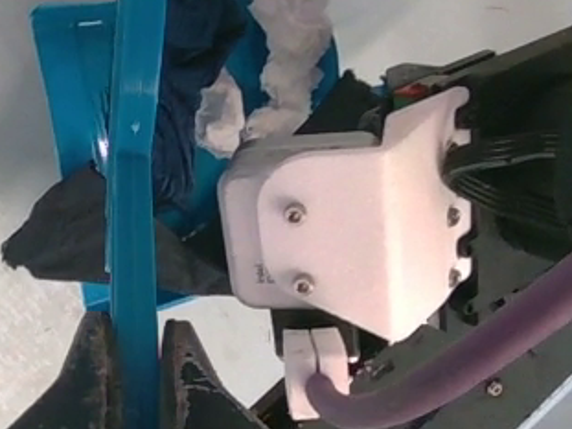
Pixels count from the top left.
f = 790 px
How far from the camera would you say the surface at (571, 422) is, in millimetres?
538 millimetres
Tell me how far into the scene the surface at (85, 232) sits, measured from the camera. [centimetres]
26.9 centimetres
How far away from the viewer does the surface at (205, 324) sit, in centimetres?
39.3 centimetres
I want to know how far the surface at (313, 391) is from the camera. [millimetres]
188 millimetres
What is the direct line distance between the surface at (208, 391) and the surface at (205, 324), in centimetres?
29.5 centimetres
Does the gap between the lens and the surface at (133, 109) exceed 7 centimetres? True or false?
true
